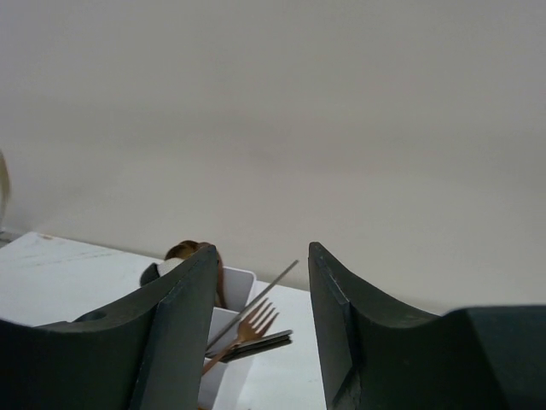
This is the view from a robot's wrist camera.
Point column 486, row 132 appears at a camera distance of 403 millimetres.
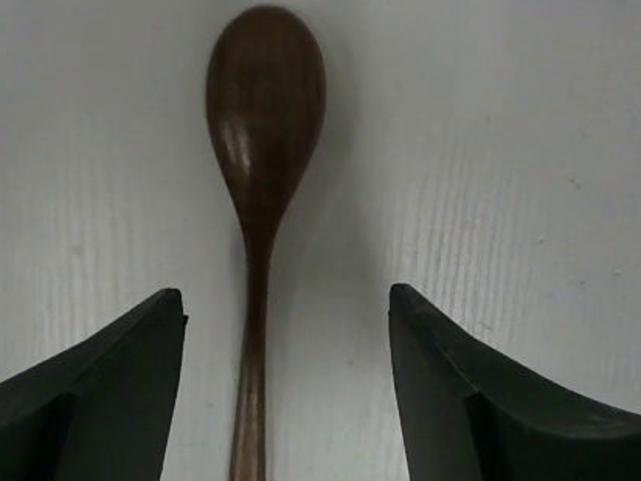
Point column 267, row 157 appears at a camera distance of 158 millimetres.
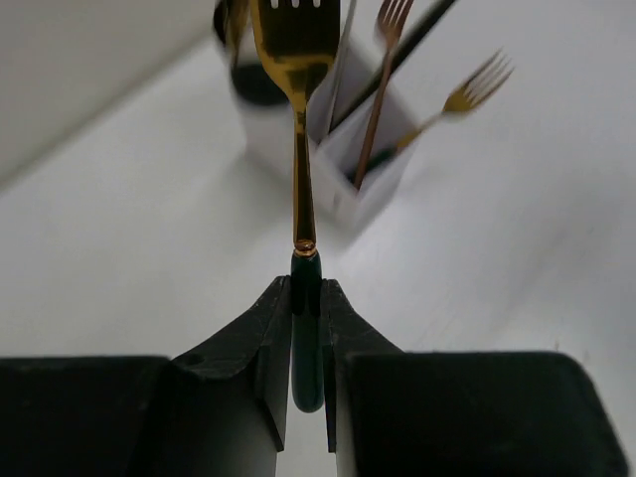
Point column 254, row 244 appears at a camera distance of 370 millimetres.
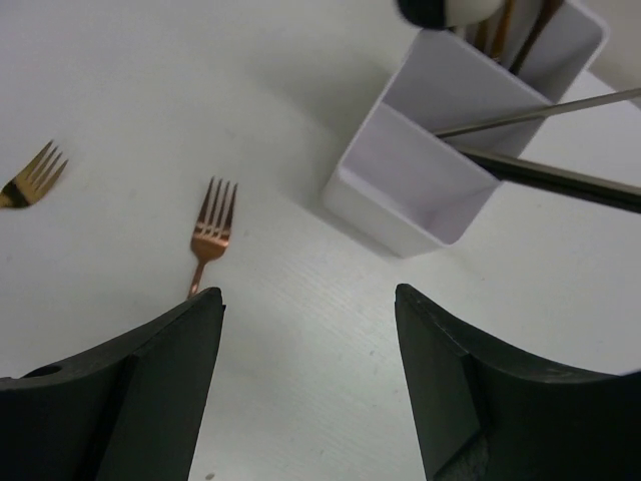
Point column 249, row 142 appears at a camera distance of 316 millimetres.
